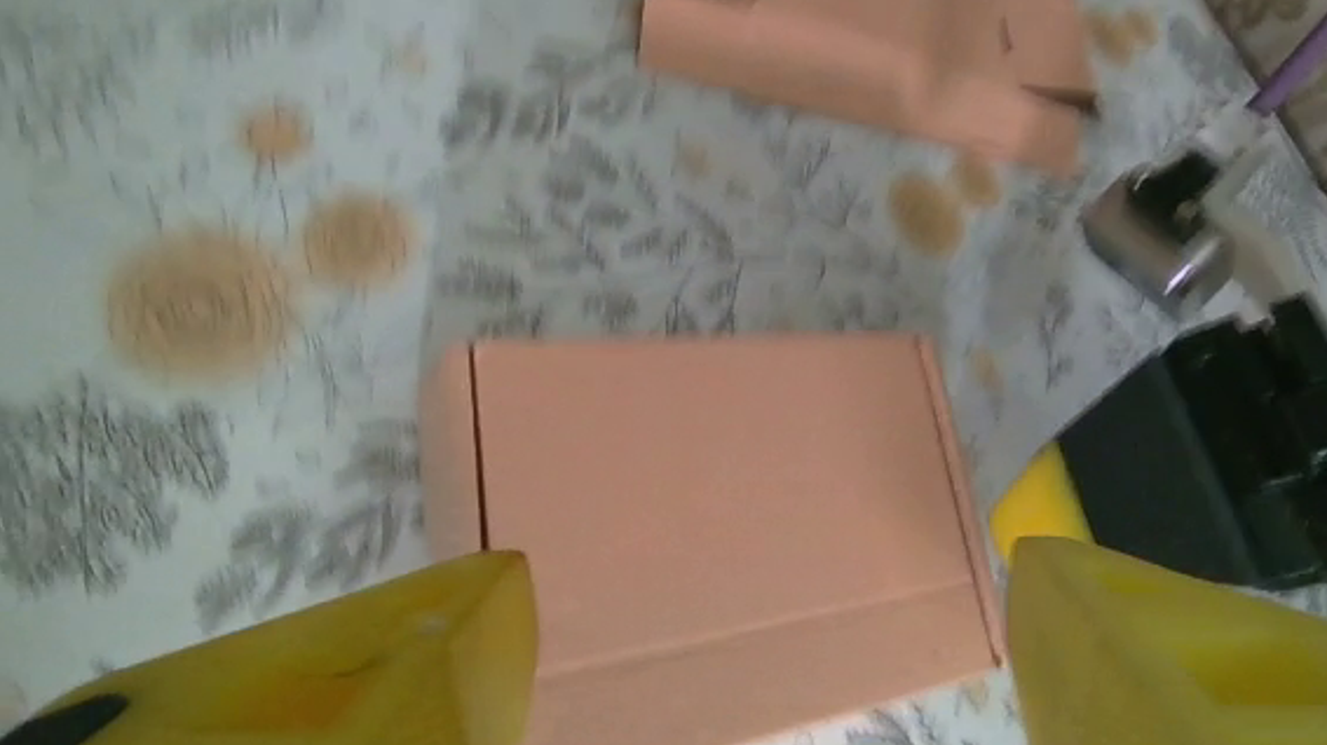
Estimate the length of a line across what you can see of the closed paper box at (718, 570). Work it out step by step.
Actual size: about 10.0 cm
Opposite edges: (650, 339), (767, 737)
Size in pixels = sqrt((767 - 650)^2 + (737 - 339)^2) = 415 px
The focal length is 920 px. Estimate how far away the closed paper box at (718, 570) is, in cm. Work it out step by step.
Distance from the camera = focal length * actual size / size in pixels = 920 * 10.0 / 415 = 22.2 cm
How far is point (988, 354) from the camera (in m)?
0.367
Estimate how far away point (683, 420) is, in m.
0.235
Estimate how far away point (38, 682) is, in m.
0.186
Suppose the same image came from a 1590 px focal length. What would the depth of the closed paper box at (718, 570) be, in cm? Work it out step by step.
Distance from the camera = focal length * actual size / size in pixels = 1590 * 10.0 / 415 = 38.3 cm
